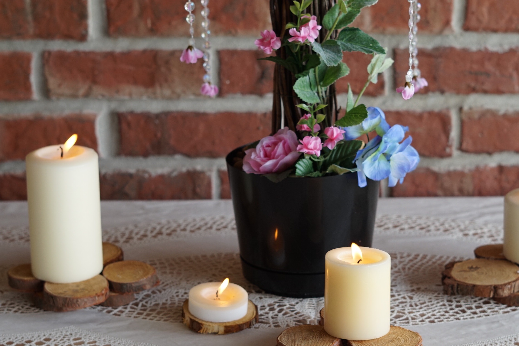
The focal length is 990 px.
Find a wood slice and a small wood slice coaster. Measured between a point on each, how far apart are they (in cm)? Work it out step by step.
Wood slice: at (220, 325), depth ~ 95.7 cm
Small wood slice coaster: at (481, 278), depth ~ 102.7 cm
Difference in the image plane ~ 26.8 cm
Depth difference = 102.7 - 95.7 = 7.0 cm
Distance = sqrt(difference in the image plane**2 + depth difference**2) = sqrt(26.8**2 + 7.0**2) = 27.7 cm
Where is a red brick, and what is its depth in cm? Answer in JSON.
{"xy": [484, 71], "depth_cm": 140.1}
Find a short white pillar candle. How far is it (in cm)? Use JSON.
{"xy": [357, 293], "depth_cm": 89.5}
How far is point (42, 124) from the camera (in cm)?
140.3
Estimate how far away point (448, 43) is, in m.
1.389
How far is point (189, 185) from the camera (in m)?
1.449
